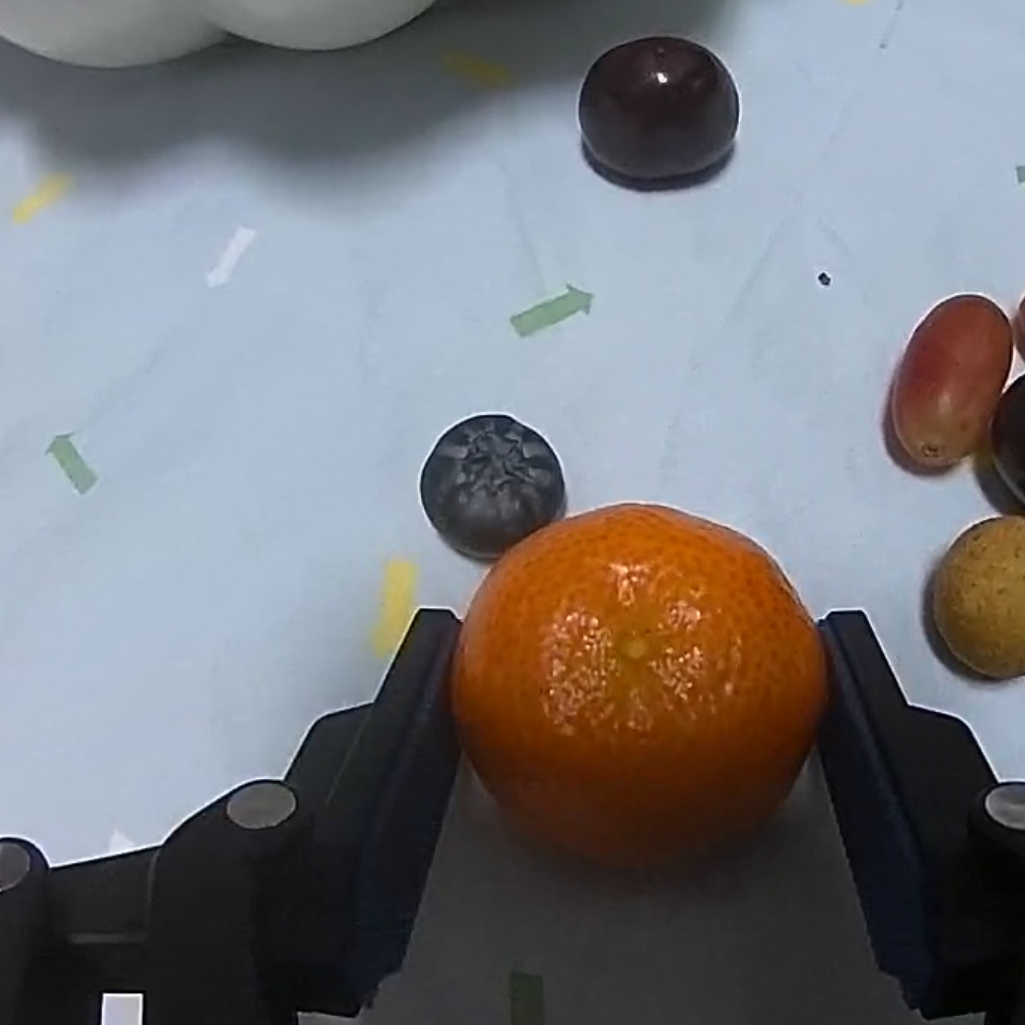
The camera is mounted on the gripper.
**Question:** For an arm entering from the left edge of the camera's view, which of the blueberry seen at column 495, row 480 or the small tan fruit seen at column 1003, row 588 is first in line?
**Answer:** the blueberry

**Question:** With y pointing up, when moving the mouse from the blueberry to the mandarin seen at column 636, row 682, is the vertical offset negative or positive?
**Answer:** negative

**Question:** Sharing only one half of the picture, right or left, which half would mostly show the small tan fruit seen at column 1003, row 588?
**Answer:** right

